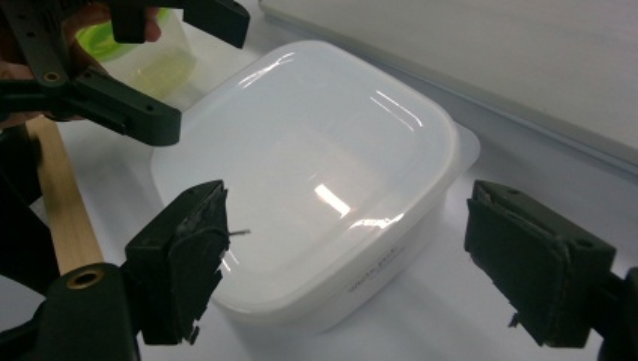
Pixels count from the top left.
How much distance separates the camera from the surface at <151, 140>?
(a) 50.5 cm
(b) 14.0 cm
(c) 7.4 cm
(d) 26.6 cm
(b)
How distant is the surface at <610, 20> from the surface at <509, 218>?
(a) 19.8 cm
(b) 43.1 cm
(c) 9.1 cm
(a)
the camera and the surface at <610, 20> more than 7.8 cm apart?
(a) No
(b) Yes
(b)
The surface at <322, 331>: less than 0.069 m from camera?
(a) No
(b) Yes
(a)
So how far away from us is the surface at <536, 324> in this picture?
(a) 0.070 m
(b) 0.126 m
(a)
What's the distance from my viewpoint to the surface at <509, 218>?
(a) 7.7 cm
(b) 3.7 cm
(a)
